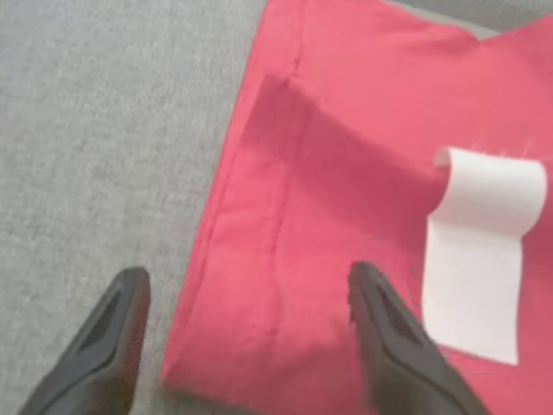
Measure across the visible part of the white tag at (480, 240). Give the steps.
Real span ≈ 4.8 cm
Edge pixels: (463, 350), (494, 157)
Span in the image = √((494 − 463)² + (350 − 157)²) = 195 px
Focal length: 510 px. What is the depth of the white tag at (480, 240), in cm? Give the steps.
Distance from the camera = focal length × real span ÷ span in the image = 510 × 4.8 ÷ 195 = 12.6 cm
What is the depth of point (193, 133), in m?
0.159
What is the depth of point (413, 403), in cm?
7.7
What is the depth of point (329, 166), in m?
0.138
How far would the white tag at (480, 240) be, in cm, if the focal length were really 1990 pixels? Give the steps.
Distance from the camera = focal length × real span ÷ span in the image = 1990 × 4.8 ÷ 195 = 49.0 cm
